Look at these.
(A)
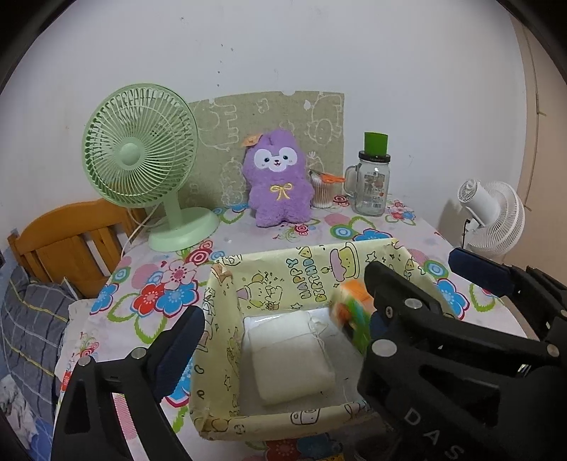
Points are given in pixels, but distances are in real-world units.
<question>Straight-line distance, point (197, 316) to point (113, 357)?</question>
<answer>0.236 m</answer>
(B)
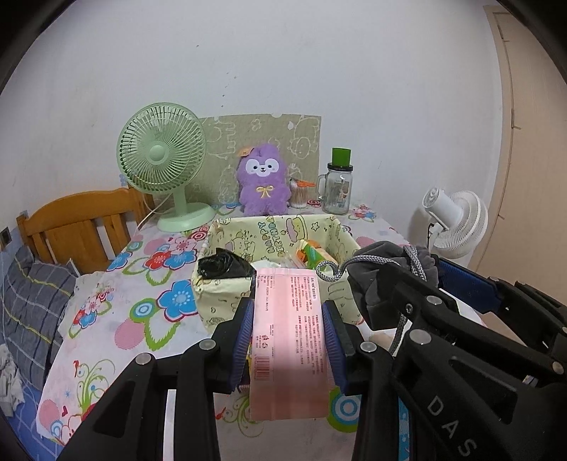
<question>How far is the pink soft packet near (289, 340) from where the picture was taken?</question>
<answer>0.107 m</answer>
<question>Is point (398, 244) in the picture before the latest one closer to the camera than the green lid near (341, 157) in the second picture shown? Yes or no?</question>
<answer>Yes</answer>
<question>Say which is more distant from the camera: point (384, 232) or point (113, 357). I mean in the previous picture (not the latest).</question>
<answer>Point (384, 232)</answer>
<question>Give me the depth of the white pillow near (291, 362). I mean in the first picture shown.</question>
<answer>0.178 m</answer>
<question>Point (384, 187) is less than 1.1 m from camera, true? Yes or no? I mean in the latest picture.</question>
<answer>Yes</answer>
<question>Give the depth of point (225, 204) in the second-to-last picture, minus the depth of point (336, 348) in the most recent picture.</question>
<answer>0.475 m</answer>
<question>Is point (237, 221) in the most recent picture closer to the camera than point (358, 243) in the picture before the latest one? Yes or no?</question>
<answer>No</answer>
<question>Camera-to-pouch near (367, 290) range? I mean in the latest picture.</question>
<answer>0.114 m</answer>
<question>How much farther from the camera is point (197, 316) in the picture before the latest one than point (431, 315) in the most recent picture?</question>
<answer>0.044 m</answer>
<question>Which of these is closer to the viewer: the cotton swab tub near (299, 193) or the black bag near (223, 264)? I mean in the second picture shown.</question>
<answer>The black bag</answer>
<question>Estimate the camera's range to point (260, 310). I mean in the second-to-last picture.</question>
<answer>0.242 m</answer>
